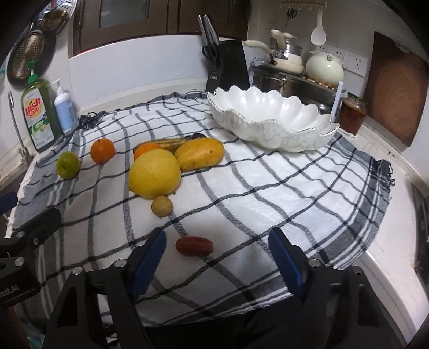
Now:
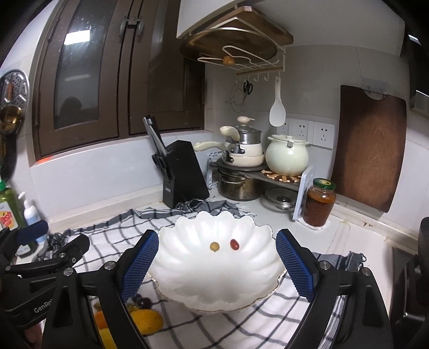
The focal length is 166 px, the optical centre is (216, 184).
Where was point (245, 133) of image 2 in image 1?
[289, 44]
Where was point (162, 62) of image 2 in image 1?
out of view
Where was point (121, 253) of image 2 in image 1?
[166, 117]
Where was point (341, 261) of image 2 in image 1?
[373, 161]
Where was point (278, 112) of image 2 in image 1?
[319, 35]
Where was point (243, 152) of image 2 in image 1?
[286, 58]
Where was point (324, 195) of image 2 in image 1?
[357, 105]
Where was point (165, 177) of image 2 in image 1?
[212, 67]
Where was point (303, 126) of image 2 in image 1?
[340, 53]
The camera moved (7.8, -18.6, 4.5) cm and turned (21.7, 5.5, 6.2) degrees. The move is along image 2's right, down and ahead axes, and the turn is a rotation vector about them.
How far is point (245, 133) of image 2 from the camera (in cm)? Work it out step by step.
Match in image 1: (289, 44)
Lens distortion: too large to triangulate
Depth by eye ≈ 58.5 cm
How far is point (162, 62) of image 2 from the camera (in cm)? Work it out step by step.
Match in image 1: out of view, so can't triangulate
Depth by eye ≈ 53.2 cm
